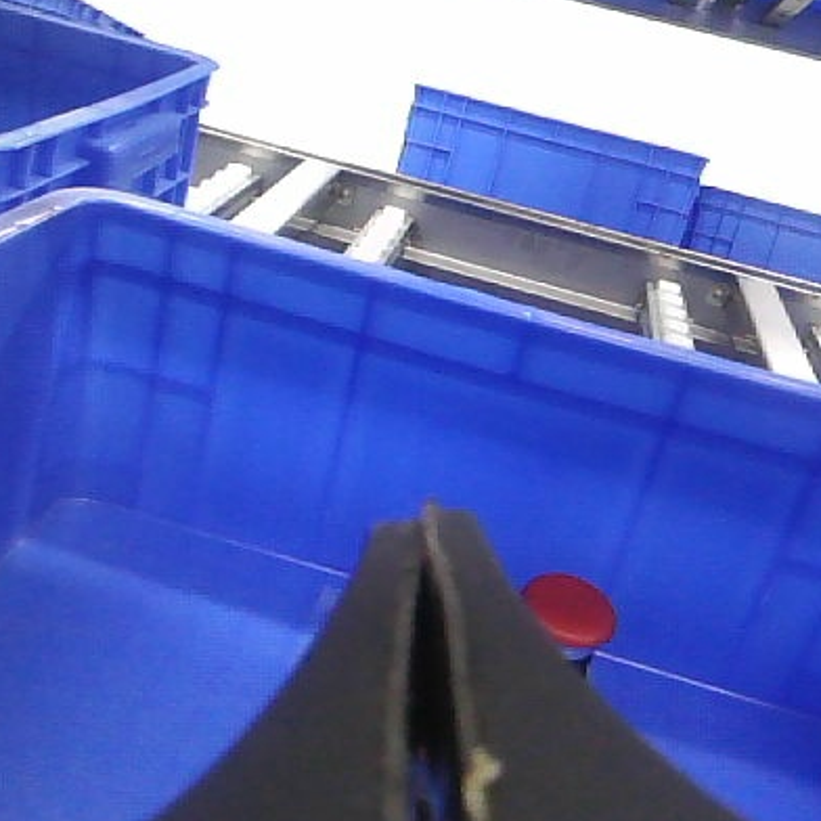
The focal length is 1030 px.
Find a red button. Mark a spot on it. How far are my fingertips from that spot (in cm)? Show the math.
Where the fingertips would meet: at (430, 596), depth ~ 11.7 cm
Red button: at (574, 610), depth ~ 40.6 cm
Ahead = object depth - fingertip depth = 40.6 - 11.7 = 28.9 cm
Right of the fingertips ~ 6.4 cm
Down from the fingertips ~ 8.4 cm
Straight-line distance = sqrt(ahead**2 + right**2 + down**2) = sqrt(28.9**2 + 6.4**2 + 8.4**2) = 30.8 cm
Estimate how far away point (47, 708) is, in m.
0.397
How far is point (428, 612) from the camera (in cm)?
9.3
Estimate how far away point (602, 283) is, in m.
1.133
